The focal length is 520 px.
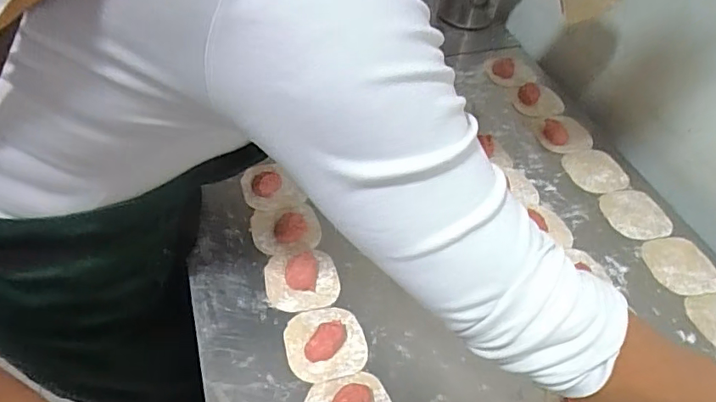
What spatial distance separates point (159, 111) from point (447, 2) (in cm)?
71.6

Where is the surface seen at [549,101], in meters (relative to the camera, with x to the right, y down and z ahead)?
(0.290, -0.151, 0.787)

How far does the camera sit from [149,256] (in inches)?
20.67

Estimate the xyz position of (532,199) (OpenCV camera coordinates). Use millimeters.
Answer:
(223, -2, 665)

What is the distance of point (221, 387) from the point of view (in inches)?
19.18

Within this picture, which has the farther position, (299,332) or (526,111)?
(526,111)

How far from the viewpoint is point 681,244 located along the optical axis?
62.9 centimetres

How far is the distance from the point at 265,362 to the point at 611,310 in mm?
319

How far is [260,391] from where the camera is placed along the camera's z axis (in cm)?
48.7

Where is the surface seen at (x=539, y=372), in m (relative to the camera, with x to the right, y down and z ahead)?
(0.120, 0.114, 0.344)

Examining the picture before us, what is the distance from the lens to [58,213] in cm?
40.4

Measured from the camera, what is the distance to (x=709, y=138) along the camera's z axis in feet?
2.168

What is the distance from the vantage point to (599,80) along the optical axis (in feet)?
2.555

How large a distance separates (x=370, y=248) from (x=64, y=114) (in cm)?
21.1

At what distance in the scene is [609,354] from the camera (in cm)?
32.9

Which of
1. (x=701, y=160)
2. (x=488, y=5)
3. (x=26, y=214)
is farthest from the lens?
(x=488, y=5)

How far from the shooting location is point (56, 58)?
0.295m

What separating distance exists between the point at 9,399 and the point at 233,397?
0.686 feet

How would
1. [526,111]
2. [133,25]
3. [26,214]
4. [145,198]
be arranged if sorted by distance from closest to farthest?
1. [133,25]
2. [26,214]
3. [145,198]
4. [526,111]

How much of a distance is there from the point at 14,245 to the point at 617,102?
753 millimetres

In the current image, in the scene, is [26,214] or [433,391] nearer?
[26,214]

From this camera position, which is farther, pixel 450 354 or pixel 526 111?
pixel 526 111

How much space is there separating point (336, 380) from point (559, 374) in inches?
8.96
